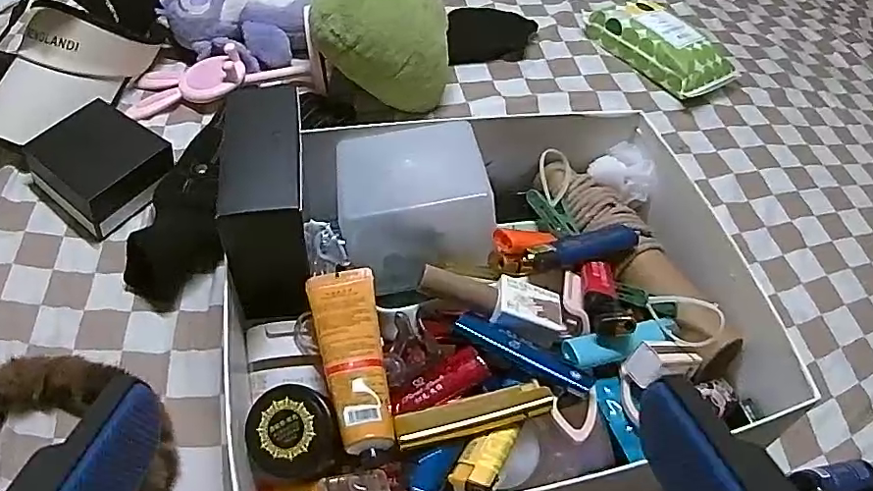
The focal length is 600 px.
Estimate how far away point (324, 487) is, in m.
0.270
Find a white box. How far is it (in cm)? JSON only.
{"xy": [725, 247], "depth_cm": 34.5}
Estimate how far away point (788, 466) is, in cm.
34.2
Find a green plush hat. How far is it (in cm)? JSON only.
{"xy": [380, 31], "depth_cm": 50.8}
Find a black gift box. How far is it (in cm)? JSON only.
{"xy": [95, 169], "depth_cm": 46.2}
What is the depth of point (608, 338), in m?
0.314
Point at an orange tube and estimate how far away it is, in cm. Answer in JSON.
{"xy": [350, 355], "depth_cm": 29.4}
